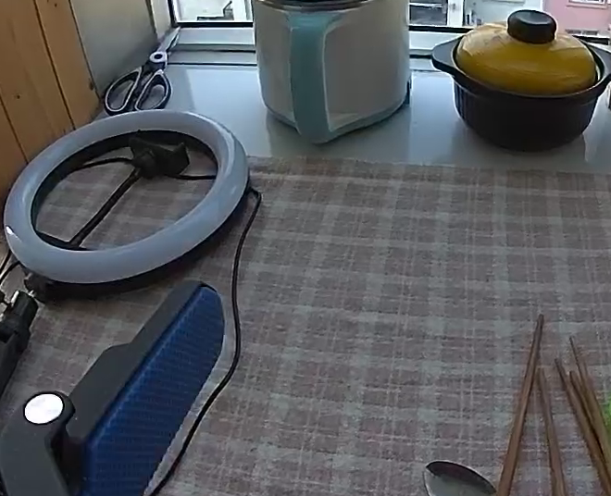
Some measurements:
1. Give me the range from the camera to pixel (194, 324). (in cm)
Its depth is about 11.2 centimetres.
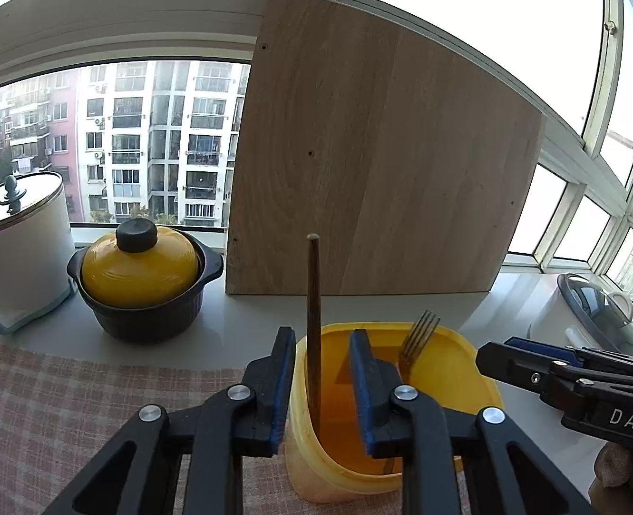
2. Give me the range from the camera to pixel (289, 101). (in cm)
Its depth is about 31.0 centimetres.
